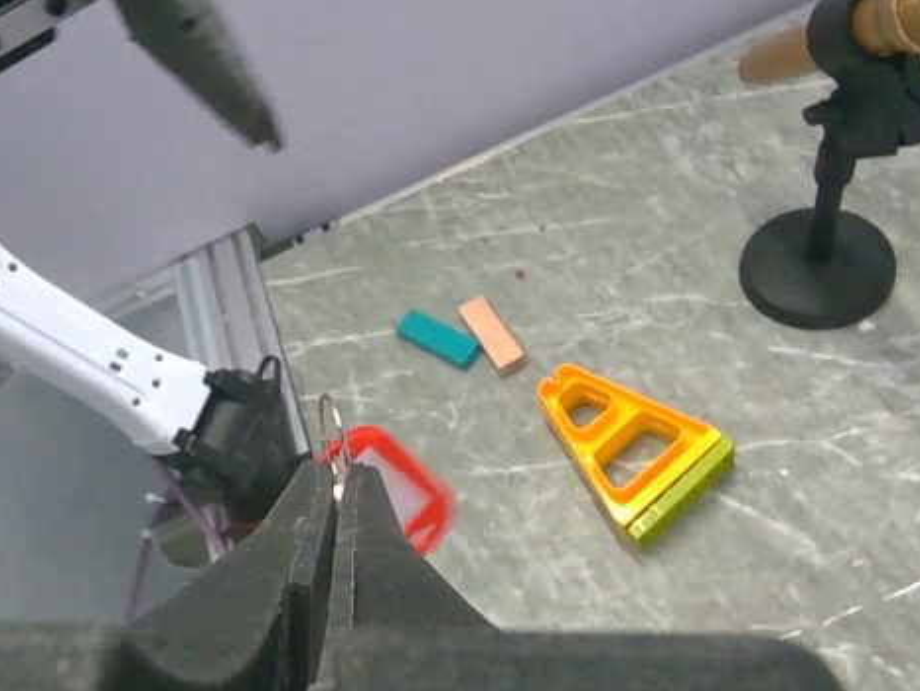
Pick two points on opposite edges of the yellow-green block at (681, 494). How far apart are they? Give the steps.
Actual span ≈ 9.4 cm
Endpoints: (635, 538), (733, 446)
Span in pixels = sqrt((733 - 635)^2 + (538 - 446)^2) = 134 px
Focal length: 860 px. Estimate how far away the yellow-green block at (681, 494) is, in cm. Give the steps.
Depth = focal length * actual span / span in pixels = 860 * 9.4 / 134 = 60.3 cm
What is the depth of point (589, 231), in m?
0.759
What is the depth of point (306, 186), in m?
0.853
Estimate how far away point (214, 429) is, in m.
0.597
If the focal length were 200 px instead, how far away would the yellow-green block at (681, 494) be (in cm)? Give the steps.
Depth = focal length * actual span / span in pixels = 200 * 9.4 / 134 = 14.0 cm
